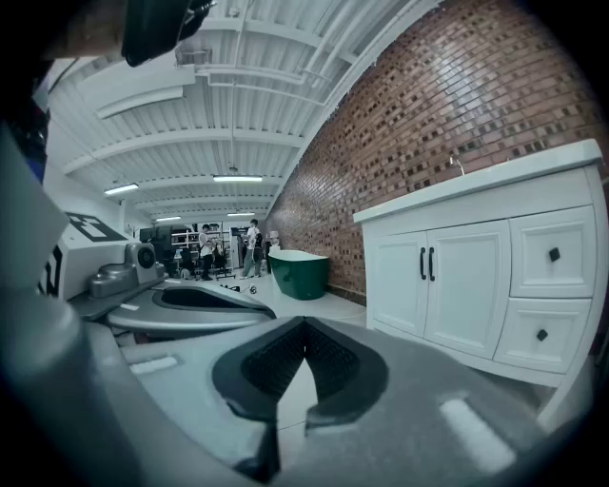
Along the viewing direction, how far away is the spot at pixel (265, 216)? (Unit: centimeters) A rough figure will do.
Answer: approx. 592cm
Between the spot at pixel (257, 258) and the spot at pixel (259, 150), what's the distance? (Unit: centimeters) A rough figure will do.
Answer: approx. 261cm
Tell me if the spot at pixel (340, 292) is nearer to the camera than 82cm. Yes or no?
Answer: no
